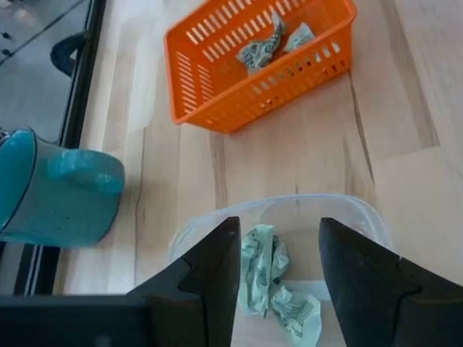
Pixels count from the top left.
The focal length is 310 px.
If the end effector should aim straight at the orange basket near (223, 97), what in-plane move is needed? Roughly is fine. left: 3 centimetres and up: 3 centimetres
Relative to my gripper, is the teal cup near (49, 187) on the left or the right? left
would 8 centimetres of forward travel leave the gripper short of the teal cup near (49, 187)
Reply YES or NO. YES
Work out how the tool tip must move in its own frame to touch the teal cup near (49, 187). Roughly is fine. left: 19 centimetres, down: 5 centimetres and forward: 15 centimetres
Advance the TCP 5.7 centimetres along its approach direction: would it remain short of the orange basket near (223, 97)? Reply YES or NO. YES
